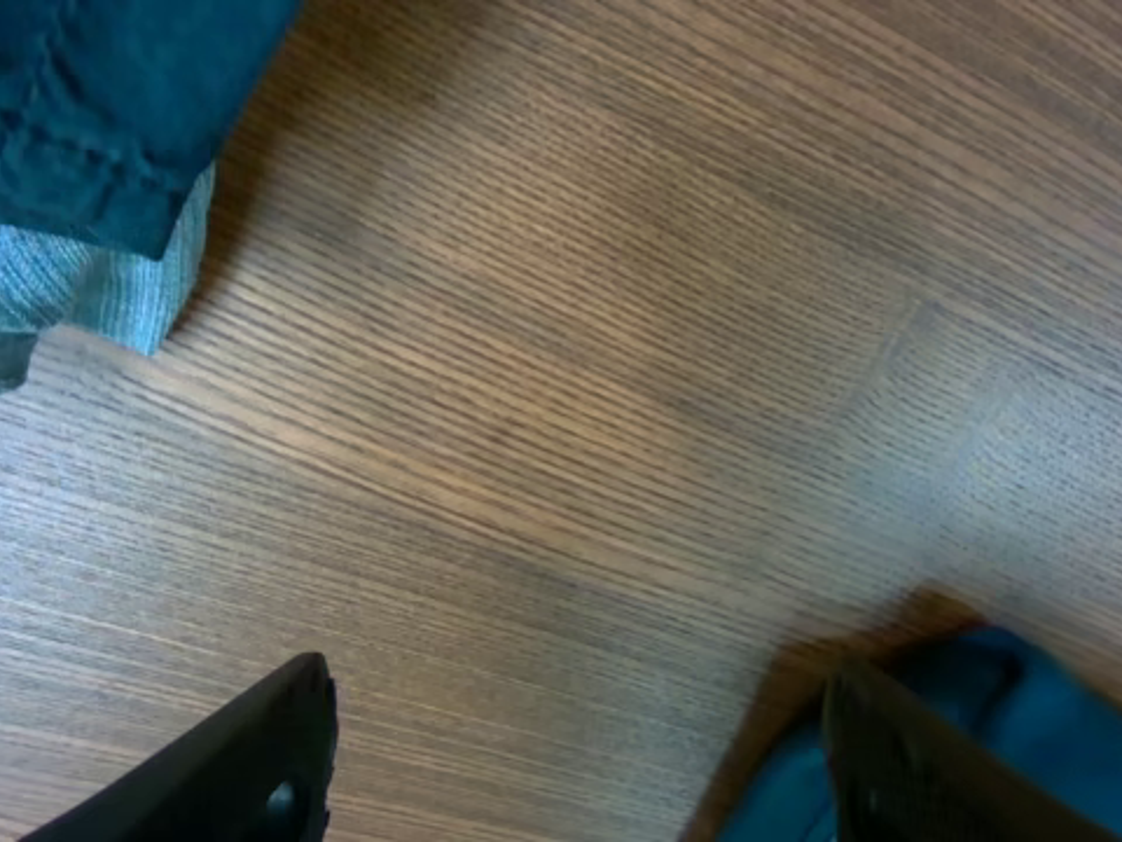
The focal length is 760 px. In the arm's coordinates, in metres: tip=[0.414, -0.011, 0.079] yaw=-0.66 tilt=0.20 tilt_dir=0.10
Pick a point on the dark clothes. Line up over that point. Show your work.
Dark clothes: at (26, 97)
Spot straight below the gripper: (526, 446)
Gap right in the picture ≈ -0.065 m
Gap up in the picture ≈ 0.070 m
Picture right, in the arm's axes = (cos(yaw), sin(yaw)) = (cos(-0.66), sin(-0.66)) = (0.790, -0.613)
Picture up, in the arm's axes = (-sin(yaw), cos(yaw)) = (0.613, 0.790)
Move = gap right · picture right + gap up · picture up = -0.065 · (0.790, -0.613) + 0.070 · (0.613, 0.790) = (-0.008, 0.095) m
New position = tip + move = (0.414, -0.011) + (-0.008, 0.095) = (0.406, 0.084) m
Distance to move = √((-0.008)² + 0.095²) = 0.095 m
Already lined up (within 0.02 m)? 0.095 ≥ 0.02, so no
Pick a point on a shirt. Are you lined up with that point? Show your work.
Shirt: at (1053, 726)
Spot straight below the gripper: (526, 446)
Gap right in the picture ≈ 0.152 m
Gap up in the picture ≈ -0.090 m
Picture right, in the arm's axes = (cos(yaw), sin(yaw)) = (cos(-0.66), sin(-0.66)) = (0.790, -0.613)
Picture up, in the arm's axes = (-sin(yaw), cos(yaw)) = (0.613, 0.790)
Move = gap right · picture right + gap up · picture up = 0.152 · (0.790, -0.613) + (-0.090) · (0.613, 0.790) = (0.065, -0.164) m
New position = tip + move = (0.414, -0.011) + (0.065, -0.164) = (0.479, -0.175) m
Distance to move = √(0.065² + (-0.164)²) = 0.176 m
Lined up (within 0.02 m)? 0.176 ≥ 0.02, so no
